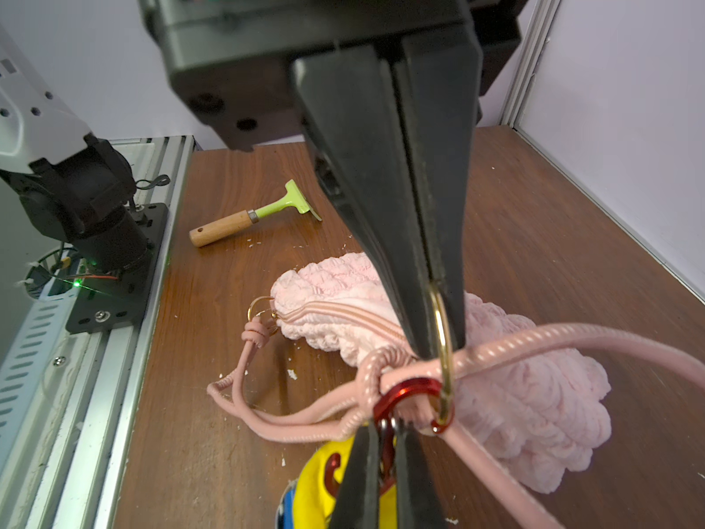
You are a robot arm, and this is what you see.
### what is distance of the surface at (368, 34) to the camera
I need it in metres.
0.076

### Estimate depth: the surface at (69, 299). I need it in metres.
0.375

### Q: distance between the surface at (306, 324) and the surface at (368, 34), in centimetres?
20.7

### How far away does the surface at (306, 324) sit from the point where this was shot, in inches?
9.9

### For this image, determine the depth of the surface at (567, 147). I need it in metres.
0.580

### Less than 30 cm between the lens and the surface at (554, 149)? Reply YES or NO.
NO

